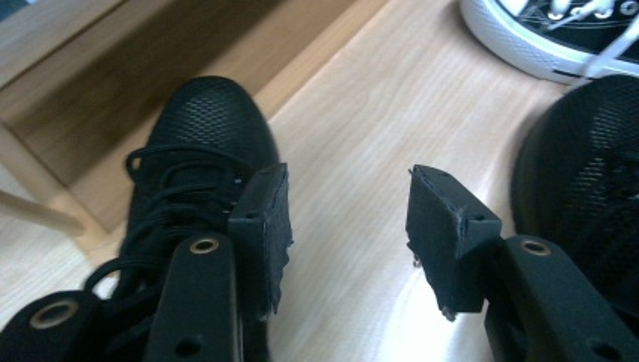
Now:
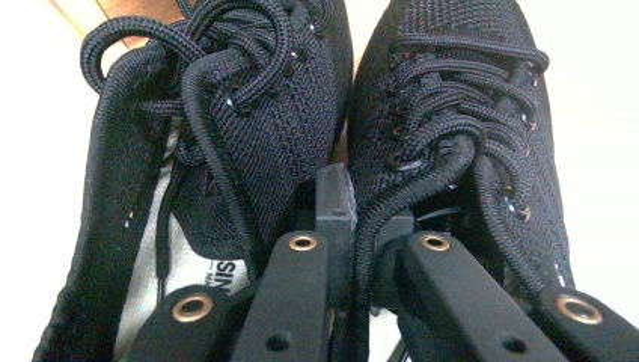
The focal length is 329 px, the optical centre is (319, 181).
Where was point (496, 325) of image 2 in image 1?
on the gripper
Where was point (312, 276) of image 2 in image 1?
on the gripper
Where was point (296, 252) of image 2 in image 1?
on the gripper
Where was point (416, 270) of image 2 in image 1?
on the gripper
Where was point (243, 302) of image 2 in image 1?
on the gripper
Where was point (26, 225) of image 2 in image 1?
out of view
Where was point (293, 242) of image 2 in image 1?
on the gripper
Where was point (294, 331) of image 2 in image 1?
on the gripper
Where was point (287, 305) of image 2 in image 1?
on the gripper
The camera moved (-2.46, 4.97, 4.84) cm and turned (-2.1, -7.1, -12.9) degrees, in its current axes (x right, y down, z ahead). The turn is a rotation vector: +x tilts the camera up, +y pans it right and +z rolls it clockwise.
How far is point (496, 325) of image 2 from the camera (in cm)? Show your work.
Same point in image 1: it moves with the camera, so can't triangulate
Estimated depth: about 5.1 cm
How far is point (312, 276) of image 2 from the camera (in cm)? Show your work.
Same point in image 1: it moves with the camera, so can't triangulate
Estimated depth: about 6.3 cm
